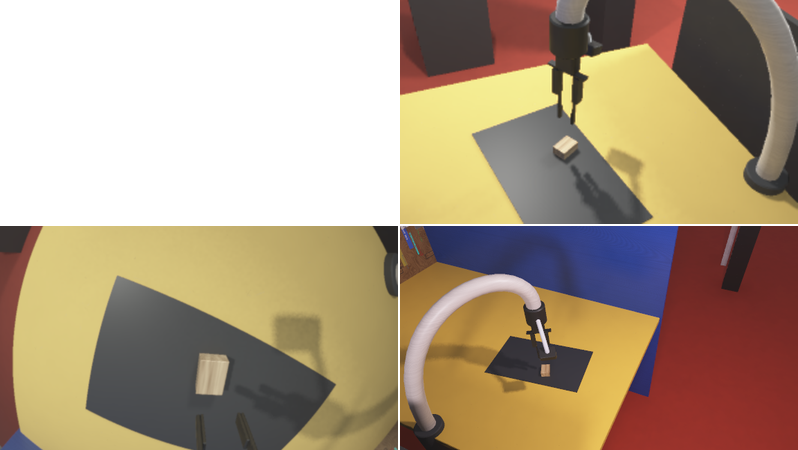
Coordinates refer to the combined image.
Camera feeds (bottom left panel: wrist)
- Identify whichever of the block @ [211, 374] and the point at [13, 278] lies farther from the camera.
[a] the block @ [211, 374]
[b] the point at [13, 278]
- b
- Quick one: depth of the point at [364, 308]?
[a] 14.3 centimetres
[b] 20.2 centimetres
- b
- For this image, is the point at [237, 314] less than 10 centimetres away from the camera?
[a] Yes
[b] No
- b
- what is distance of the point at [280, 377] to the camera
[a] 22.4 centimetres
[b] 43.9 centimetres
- a
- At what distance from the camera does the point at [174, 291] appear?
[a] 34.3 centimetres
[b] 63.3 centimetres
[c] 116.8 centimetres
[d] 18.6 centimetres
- d
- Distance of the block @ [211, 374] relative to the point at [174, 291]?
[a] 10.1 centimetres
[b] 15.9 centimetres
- a
